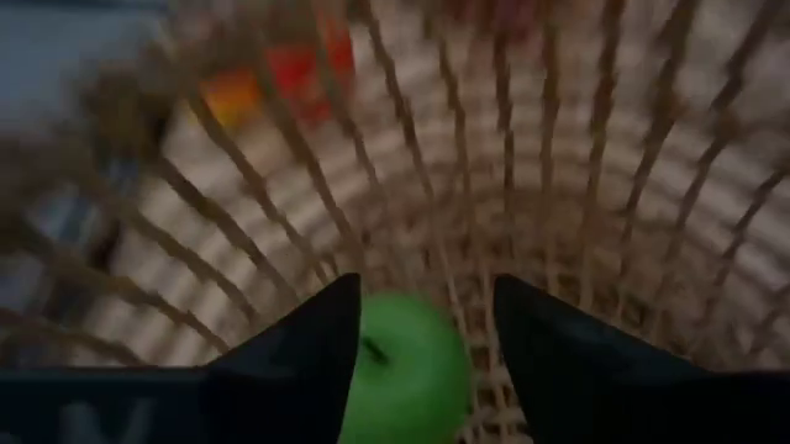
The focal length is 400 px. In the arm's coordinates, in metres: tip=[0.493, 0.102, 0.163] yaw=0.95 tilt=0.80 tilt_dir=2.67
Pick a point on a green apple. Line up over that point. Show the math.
Green apple: at (407, 378)
Going straight down, the gripper lands at: (449, 344)
Error right in the image ~ -0.019 m
Error up in the image ~ -0.016 m
Image right, in the arm's axes = (cos(yaw), sin(yaw)) = (cos(0.95), sin(0.95)) = (0.582, 0.813)
Image up, in the arm's axes = (-sin(yaw), cos(yaw)) = (-0.813, 0.582)
Move = error right * image right + error up * image up = -0.019 * (0.582, 0.813) + (-0.016) * (-0.813, 0.582) = (0.002, -0.025) m
Target = tip + move = (0.493, 0.102) + (0.002, -0.025) = (0.495, 0.077) m
Distance to move = sqrt(0.002**2 + (-0.025)**2) = 0.025 m
Already lined up (within 0.02 m)? 0.025 >= 0.02, so no
